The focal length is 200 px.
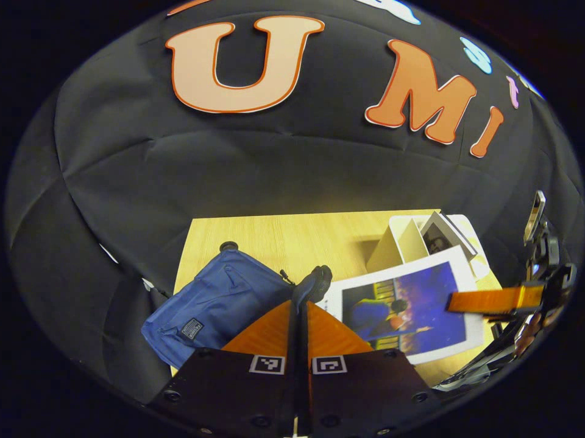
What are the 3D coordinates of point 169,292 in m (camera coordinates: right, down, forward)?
(-0.526, 0.353, 0.656)

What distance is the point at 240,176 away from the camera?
0.506 metres

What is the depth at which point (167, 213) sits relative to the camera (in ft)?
1.752

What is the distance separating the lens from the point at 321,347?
0.251 feet

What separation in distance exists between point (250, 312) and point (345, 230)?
1.417 feet

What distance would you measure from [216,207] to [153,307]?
497 mm

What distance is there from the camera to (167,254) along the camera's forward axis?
1.972 feet

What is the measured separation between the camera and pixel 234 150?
0.435 m

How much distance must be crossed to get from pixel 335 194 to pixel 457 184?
57.8 cm

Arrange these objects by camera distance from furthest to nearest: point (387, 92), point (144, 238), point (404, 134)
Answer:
1. point (144, 238)
2. point (404, 134)
3. point (387, 92)

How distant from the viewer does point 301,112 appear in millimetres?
364

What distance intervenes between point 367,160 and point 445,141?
289mm

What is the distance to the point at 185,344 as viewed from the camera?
0.233m

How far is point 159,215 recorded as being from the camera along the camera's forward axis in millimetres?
517

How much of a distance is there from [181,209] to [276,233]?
0.323 m

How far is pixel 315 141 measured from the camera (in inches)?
17.08

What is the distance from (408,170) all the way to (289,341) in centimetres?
63.1

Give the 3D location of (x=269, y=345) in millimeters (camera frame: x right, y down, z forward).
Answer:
(-12, 71, 78)

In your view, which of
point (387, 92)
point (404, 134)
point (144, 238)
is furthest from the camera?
point (144, 238)

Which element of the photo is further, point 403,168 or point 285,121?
point 403,168

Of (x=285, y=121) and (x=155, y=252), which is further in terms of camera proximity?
(x=155, y=252)

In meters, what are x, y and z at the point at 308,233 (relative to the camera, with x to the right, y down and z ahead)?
(0.051, 0.053, 0.611)
